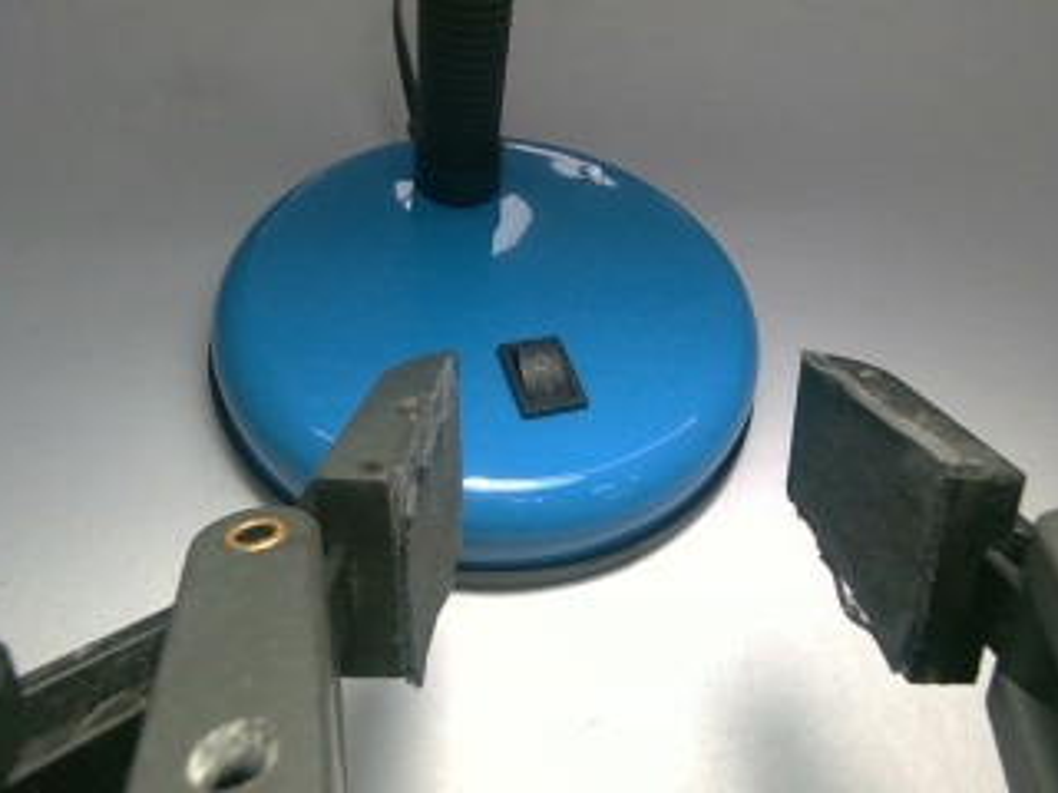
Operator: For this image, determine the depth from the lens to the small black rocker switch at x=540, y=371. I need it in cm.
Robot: around 16.3 cm
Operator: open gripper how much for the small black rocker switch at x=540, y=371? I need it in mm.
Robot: around 14 mm
